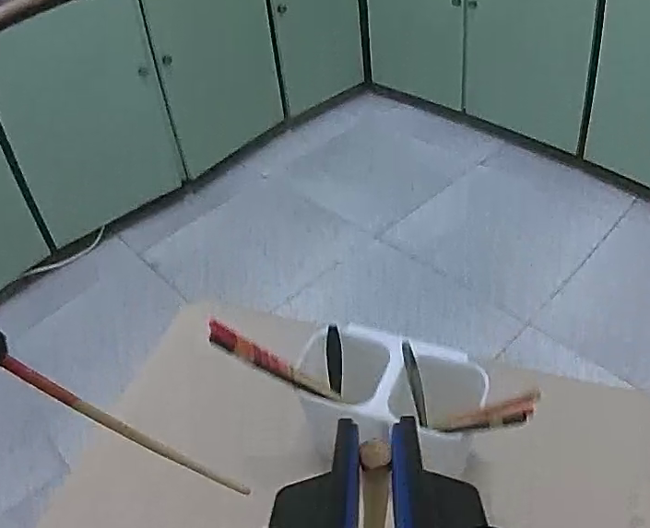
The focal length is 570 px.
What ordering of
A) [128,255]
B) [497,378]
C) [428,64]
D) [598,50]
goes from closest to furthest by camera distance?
1. [497,378]
2. [598,50]
3. [128,255]
4. [428,64]

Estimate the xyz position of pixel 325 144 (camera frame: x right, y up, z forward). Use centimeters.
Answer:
(-0.3, 42.5, 198.4)

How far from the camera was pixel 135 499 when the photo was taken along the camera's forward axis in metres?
0.508

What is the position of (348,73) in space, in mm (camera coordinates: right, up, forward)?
(81, 748, 2132)

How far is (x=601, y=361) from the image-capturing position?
1156 mm

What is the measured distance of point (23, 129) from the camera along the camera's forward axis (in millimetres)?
1365

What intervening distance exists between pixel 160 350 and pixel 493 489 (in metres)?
0.407

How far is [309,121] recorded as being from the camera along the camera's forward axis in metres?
2.124

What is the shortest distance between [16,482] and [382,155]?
4.861 feet

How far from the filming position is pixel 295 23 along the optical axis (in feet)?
6.045

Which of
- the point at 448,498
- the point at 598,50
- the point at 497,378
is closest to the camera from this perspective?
the point at 448,498

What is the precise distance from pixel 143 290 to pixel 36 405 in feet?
1.435

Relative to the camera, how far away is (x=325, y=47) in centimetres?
199.0

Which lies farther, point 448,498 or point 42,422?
point 42,422

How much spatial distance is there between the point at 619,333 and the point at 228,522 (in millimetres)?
1071

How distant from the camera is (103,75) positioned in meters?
1.442

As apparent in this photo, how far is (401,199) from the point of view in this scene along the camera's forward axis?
1688mm

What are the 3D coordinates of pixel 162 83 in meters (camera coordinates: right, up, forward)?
(-0.488, 0.537, 1.581)

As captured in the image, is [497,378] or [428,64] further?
[428,64]

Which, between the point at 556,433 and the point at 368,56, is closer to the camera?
the point at 556,433

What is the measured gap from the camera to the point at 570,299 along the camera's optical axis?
130.4 cm

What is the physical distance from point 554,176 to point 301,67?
0.960m

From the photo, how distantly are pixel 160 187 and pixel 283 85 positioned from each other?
22.42 inches
